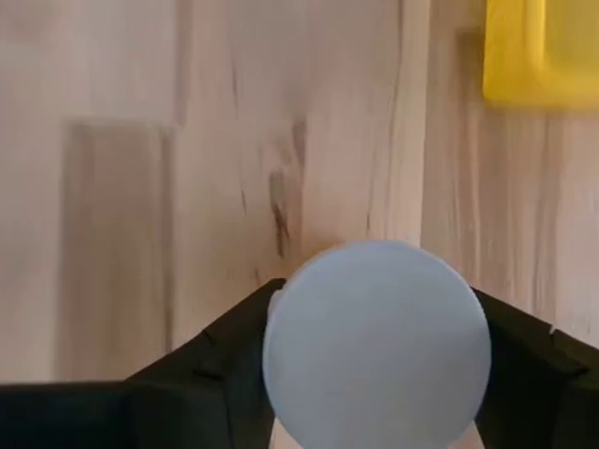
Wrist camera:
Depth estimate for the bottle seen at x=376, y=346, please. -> 7.4 centimeters.
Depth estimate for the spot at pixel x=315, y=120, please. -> 15.0 centimeters.
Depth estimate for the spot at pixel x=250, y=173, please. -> 15.1 centimeters.
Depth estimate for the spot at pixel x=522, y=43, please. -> 11.0 centimeters.
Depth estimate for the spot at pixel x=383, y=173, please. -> 14.8 centimeters.
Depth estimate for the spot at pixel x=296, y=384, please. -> 7.5 centimeters.
